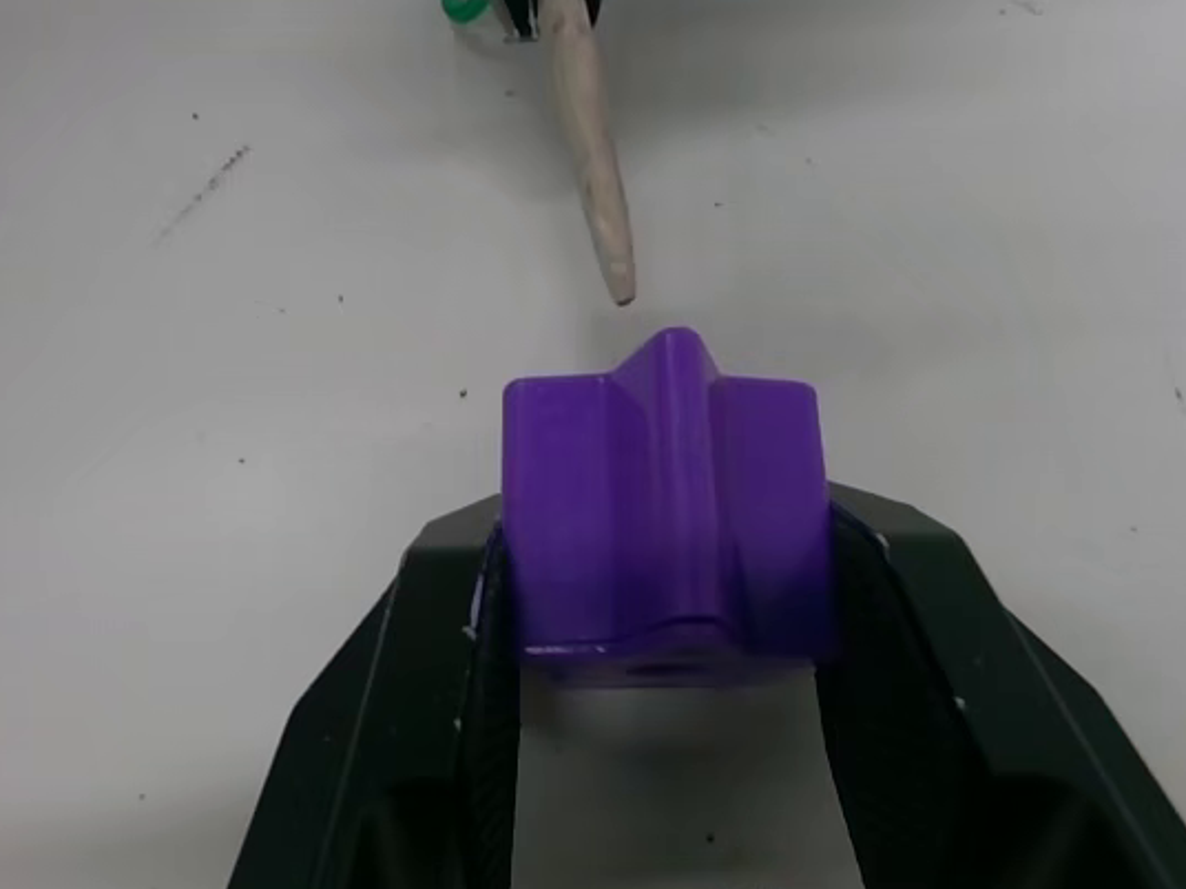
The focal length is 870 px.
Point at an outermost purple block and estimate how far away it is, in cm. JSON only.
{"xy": [664, 478], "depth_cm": 7.5}
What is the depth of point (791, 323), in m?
0.114
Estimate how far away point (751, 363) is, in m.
0.112
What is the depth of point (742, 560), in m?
0.078
